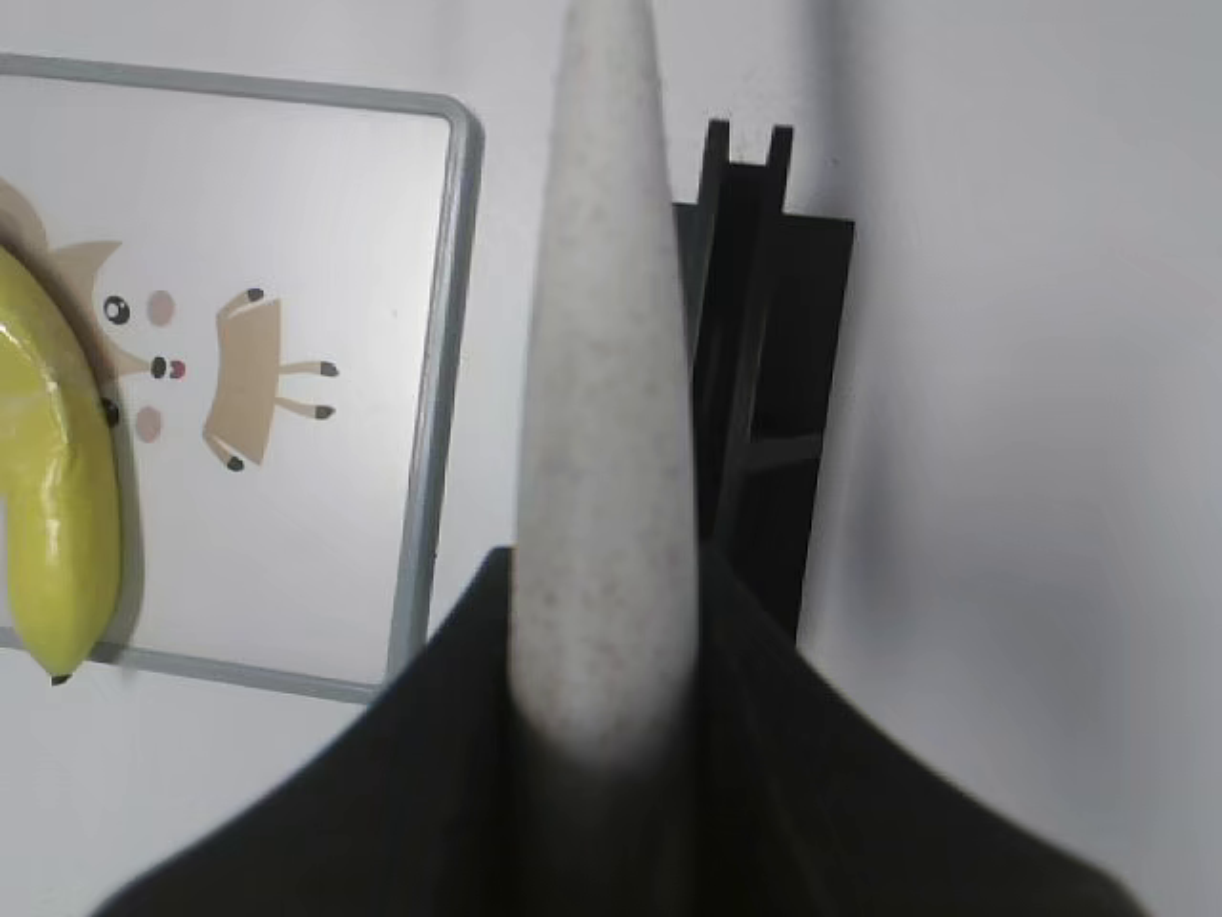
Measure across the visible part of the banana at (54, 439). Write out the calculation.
Real span ~ 13.6 cm
Endpoints: (43, 290), (73, 669)
Apparent span = sqrt((73 - 43)**2 + (669 - 290)**2) = 380 px
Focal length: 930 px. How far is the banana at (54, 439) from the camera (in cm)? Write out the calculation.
Depth = focal length * real span / apparent span = 930 * 13.6 / 380 = 33.3 cm
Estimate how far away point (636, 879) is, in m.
0.084
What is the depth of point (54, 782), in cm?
36.8
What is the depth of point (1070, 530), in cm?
31.9
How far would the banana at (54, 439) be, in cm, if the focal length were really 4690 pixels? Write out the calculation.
Depth = focal length * real span / apparent span = 4690 * 13.6 / 380 = 167.9 cm
